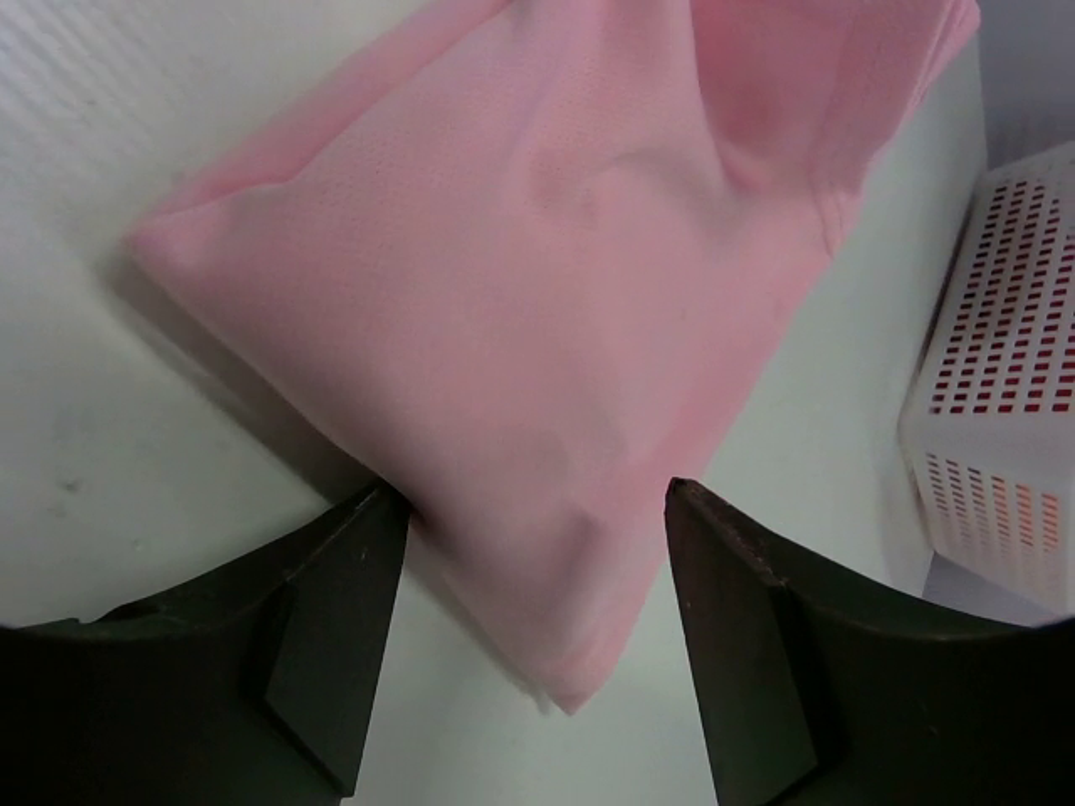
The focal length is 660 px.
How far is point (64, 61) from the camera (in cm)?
9.9
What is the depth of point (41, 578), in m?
0.104
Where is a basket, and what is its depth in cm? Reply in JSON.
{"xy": [986, 429], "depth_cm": 40.3}
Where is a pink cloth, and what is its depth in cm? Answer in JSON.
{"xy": [521, 256], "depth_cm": 14.0}
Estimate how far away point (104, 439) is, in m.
0.108
